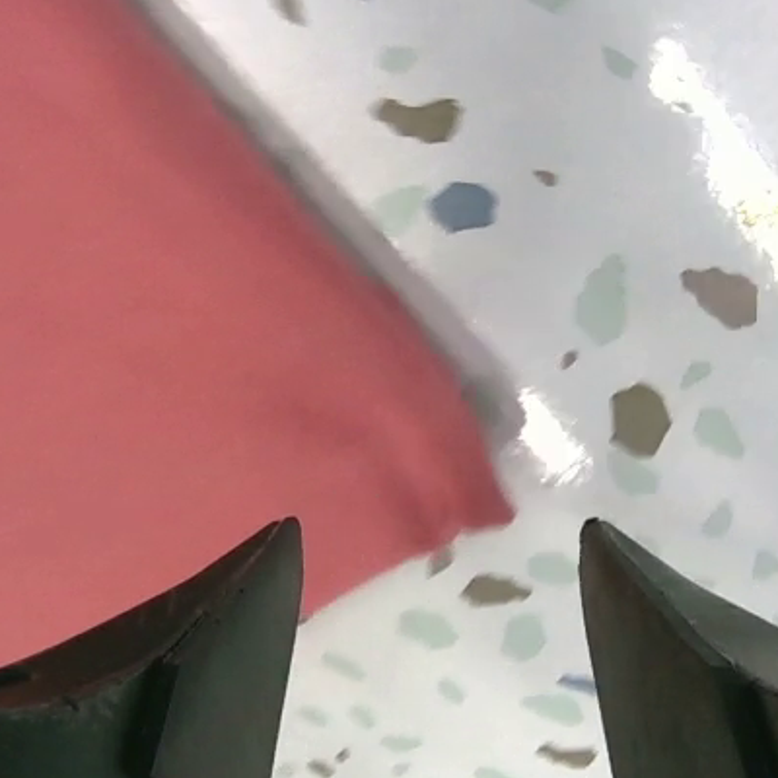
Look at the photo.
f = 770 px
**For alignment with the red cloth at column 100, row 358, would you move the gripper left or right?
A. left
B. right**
A

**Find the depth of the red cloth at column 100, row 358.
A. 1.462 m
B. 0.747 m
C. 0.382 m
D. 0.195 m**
D

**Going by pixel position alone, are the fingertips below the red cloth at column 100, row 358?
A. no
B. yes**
B

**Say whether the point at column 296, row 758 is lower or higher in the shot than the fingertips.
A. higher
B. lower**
B

